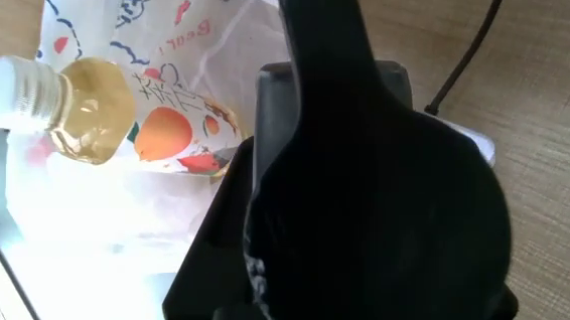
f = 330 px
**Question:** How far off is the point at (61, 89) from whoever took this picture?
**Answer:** 17.6 centimetres

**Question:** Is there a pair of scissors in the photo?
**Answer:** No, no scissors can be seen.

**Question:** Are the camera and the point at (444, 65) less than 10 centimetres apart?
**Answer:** no

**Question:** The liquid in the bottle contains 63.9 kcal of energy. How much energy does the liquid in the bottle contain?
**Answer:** The liquid in the bottle contains 63.9 kcal.

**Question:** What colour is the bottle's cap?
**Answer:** White

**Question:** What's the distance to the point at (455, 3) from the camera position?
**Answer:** 23.5 centimetres

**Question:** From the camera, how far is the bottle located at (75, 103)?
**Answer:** 18.0 centimetres

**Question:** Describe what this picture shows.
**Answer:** A bottle with fruit on its label lies on a white printed bag on a wooden surface, with black gripper parts filling much of the foreground and a dark cable nearby.

